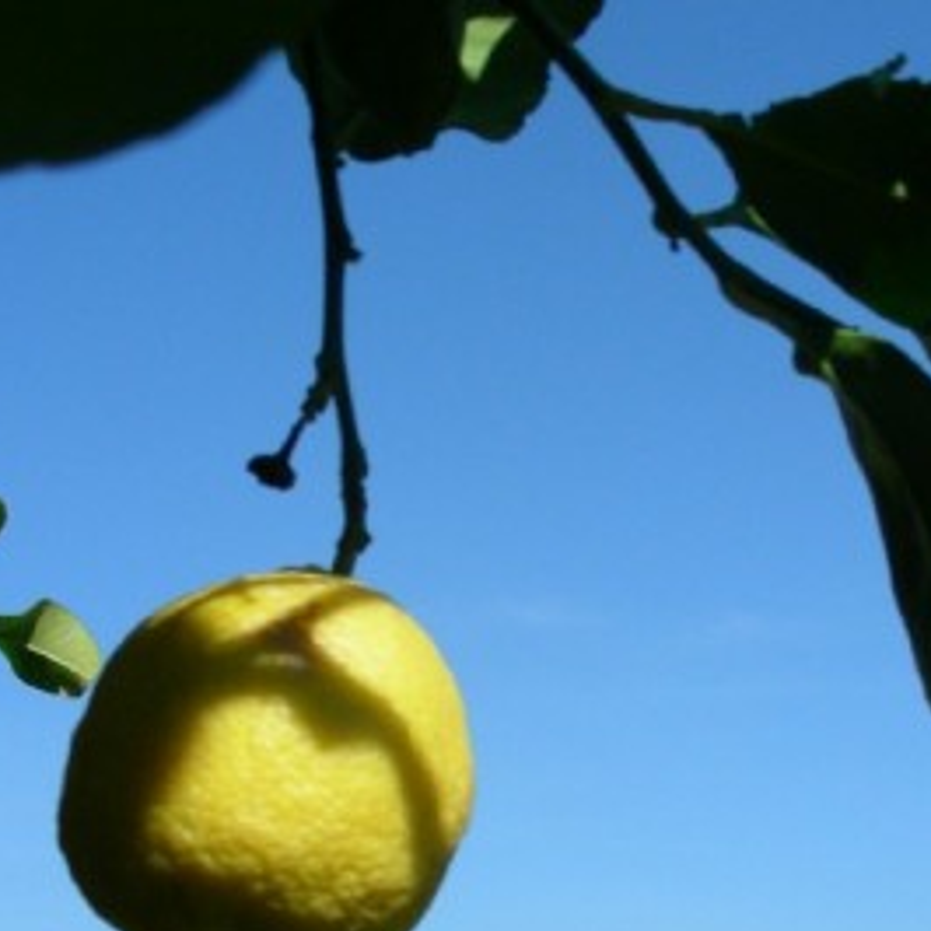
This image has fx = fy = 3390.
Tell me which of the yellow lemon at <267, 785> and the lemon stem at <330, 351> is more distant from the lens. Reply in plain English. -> From the camera's viewpoint, the farther of the yellow lemon at <267, 785> and the lemon stem at <330, 351> is the lemon stem.
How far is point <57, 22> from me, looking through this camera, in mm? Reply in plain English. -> Point <57, 22> has a depth from the camera of 421 millimeters.
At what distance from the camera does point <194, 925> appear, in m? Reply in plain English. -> The estimated depth of point <194, 925> from the camera is 0.564 meters.
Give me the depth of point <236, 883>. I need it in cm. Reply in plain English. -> The distance between the lens and point <236, 883> is 56.0 centimeters.
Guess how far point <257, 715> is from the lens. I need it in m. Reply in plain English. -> Point <257, 715> sits 0.569 meters from the camera.
